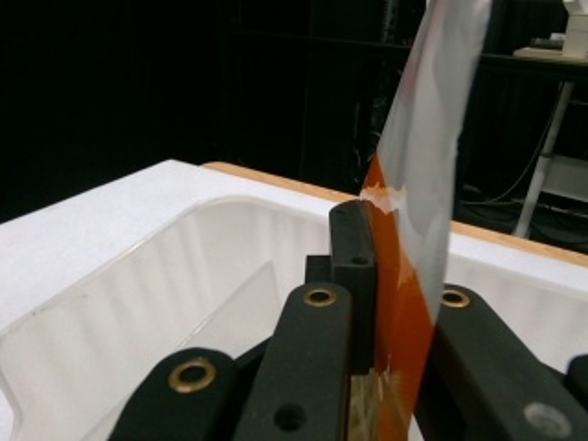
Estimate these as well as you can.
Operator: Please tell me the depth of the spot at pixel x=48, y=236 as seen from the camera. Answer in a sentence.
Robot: The depth is 38.0 centimeters.
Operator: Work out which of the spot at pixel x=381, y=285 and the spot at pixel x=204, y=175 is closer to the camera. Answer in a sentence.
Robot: That would be the spot at pixel x=381, y=285.
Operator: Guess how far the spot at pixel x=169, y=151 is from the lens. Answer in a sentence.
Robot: It's about 136.3 centimeters away.
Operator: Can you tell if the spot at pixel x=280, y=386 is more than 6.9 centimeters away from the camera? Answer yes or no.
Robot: no
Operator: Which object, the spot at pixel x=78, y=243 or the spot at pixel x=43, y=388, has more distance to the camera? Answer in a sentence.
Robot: The more distant is the spot at pixel x=78, y=243.
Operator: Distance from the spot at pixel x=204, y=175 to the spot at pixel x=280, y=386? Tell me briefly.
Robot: Straight line: 45.8 centimeters.
